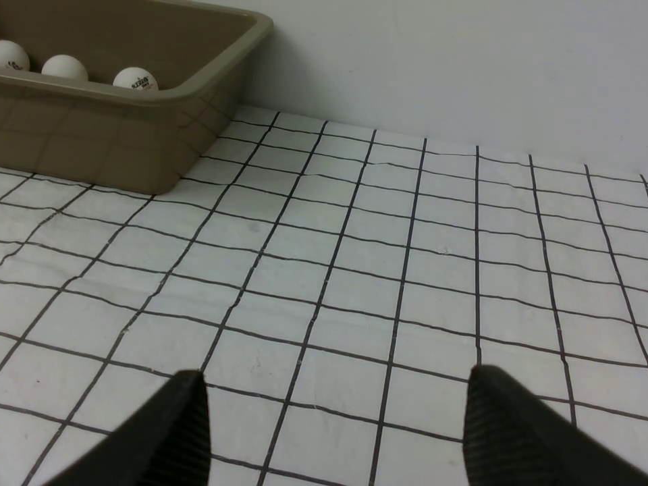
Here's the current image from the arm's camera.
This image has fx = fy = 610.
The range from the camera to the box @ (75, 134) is 0.426 m.
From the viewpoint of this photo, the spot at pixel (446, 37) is 0.536 m away.
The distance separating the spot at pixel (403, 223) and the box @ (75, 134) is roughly 0.241 m.
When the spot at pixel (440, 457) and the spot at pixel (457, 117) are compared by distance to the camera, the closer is the spot at pixel (440, 457).
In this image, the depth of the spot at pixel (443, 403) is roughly 0.315 m.
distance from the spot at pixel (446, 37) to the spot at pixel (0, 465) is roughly 0.458 m
